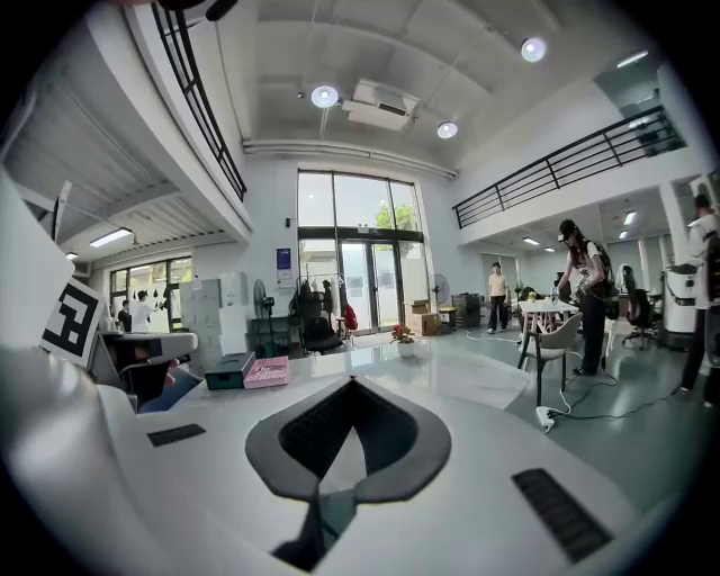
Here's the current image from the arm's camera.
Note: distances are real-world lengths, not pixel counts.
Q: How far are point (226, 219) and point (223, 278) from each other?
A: 114cm
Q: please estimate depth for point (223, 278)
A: 264cm
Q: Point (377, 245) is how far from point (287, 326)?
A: 285cm
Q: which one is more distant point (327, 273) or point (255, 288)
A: point (327, 273)
